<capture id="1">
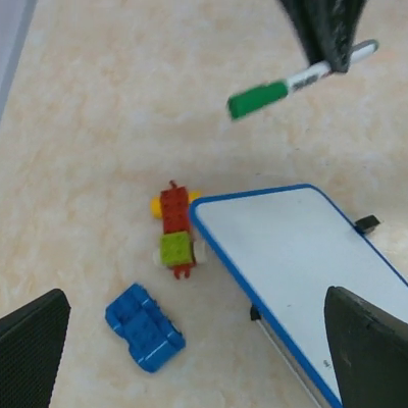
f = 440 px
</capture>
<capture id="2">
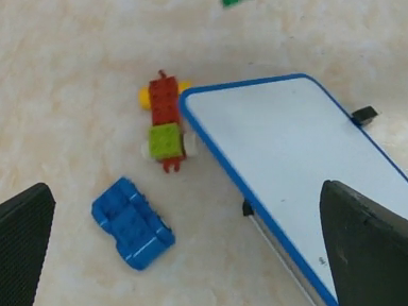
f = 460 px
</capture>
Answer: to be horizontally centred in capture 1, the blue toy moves right.
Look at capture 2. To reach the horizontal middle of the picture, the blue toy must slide right.
